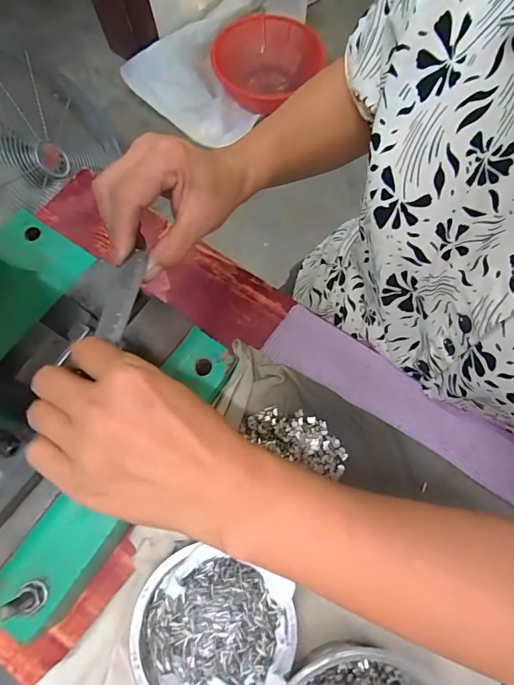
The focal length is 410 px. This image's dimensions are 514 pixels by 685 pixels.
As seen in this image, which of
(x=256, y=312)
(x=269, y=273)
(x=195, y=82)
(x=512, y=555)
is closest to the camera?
(x=512, y=555)

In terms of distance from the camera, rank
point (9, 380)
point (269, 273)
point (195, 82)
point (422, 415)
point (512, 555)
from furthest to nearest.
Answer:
point (195, 82)
point (269, 273)
point (422, 415)
point (9, 380)
point (512, 555)

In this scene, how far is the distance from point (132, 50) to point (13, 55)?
2.216ft

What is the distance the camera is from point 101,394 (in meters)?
0.192

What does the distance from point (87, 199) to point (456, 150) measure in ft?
1.280

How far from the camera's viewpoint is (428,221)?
10.29 inches

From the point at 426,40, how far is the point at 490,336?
0.178 metres

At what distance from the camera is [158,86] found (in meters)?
1.415

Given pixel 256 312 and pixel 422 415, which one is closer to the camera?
pixel 422 415

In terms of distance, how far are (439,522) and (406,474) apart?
6.80 inches

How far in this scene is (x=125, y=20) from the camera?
4.720ft

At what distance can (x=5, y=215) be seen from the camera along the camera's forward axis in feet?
3.092

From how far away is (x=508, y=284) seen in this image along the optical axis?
8.80 inches

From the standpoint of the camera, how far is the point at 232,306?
1.409ft

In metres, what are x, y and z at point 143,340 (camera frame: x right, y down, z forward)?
(-0.094, -0.002, 0.344)

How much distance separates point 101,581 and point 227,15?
1.825 meters

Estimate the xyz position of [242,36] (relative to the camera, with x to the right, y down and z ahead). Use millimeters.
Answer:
(-51, -1067, 1408)

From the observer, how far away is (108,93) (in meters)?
1.531

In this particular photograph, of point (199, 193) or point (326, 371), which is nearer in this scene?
point (199, 193)

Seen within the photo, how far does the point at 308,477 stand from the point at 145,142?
0.234 m

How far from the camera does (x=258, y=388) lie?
0.380m

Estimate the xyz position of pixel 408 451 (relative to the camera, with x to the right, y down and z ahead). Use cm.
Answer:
(13.9, 10.0, 37.1)

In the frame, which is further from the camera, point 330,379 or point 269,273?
point 269,273
